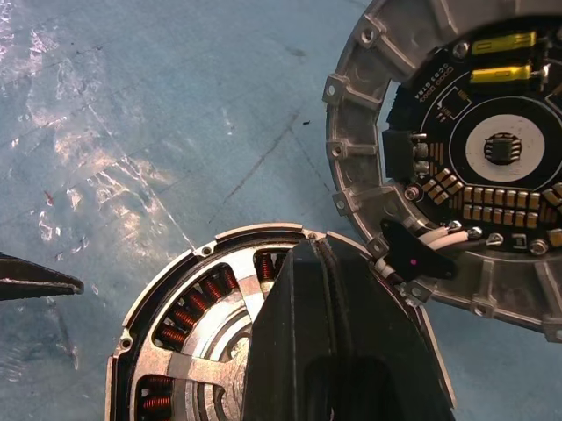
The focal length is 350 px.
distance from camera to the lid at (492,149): 3.2 in.
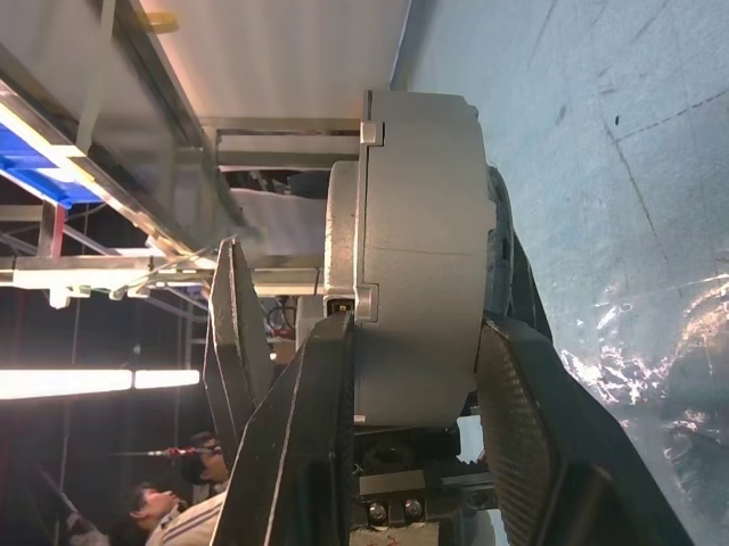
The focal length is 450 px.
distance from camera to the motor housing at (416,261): 3.5 in.
